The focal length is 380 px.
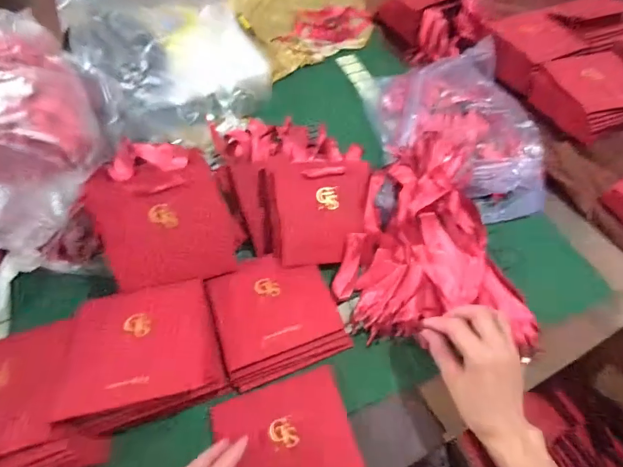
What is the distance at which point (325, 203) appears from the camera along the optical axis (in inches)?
20.86

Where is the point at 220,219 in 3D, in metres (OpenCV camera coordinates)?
(-0.120, -0.018, 0.502)

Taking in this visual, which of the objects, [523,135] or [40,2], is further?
[40,2]

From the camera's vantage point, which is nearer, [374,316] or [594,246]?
[374,316]

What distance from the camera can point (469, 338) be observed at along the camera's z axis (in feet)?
1.263

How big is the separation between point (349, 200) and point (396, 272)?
4.66 inches

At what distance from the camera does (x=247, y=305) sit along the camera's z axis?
0.474 m

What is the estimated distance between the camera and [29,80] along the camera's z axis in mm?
473

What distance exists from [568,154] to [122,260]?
66.9 cm

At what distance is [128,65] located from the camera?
2.114 ft

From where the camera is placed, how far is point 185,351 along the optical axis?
0.421 m

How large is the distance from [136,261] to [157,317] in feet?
0.235

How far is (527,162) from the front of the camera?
510mm

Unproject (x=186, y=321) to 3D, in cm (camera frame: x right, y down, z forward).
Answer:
(-14.5, 10.2, 44.5)

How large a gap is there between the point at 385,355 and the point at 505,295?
164 mm

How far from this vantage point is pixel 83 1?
6.196 feet

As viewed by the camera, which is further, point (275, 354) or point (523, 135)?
point (523, 135)

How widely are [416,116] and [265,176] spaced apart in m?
0.283

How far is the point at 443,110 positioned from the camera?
0.620 meters

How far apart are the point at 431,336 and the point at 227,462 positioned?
9.26 inches

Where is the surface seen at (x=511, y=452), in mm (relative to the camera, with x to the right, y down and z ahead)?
(186, 203, 351)

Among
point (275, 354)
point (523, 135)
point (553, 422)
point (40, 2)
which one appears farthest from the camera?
point (40, 2)

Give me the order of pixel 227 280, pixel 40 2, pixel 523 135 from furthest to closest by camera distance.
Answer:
pixel 40 2 > pixel 523 135 > pixel 227 280
